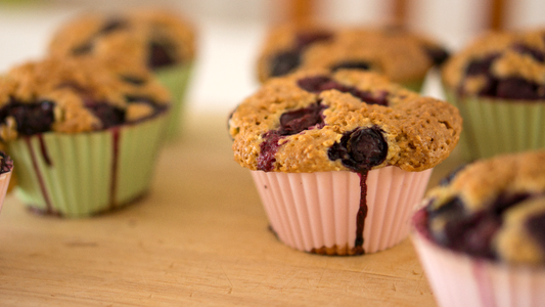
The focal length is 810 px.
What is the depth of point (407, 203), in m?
0.30
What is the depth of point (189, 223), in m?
0.34
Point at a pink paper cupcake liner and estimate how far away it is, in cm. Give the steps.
Location: (339, 206)
Edge pixels: (266, 210), (419, 202)
Apparent size = sqrt((419 - 266)^2 + (210 - 202)^2) = 153 px
Real size: about 5.7 cm
Distance from the camera = focal length * real size / apparent size = 810 * 5.7 / 153 = 30.2 cm
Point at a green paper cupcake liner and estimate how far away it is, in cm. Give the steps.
Location: (86, 168)
Edge pixels: (18, 182), (157, 149)
Apparent size = sqrt((157 - 18)^2 + (182 - 149)^2) = 143 px
Real size: about 6.0 cm
Distance from the camera = focal length * real size / apparent size = 810 * 6.0 / 143 = 34.0 cm
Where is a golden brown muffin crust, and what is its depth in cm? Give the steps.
Location: (344, 115)
Edge pixels: (229, 121), (460, 125)
Apparent size = sqrt((460 - 229)^2 + (125 - 121)^2) = 231 px
Real size: about 8.3 cm
Distance from the camera = focal length * real size / apparent size = 810 * 8.3 / 231 = 29.1 cm
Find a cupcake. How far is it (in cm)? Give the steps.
Location: (342, 156)
Edge pixels: (235, 156), (444, 158)
Apparent size = sqrt((444 - 235)^2 + (158 - 156)^2) = 209 px
Real size: about 7.6 cm
Distance from the camera = focal length * real size / apparent size = 810 * 7.6 / 209 = 29.5 cm
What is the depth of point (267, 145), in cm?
28.8
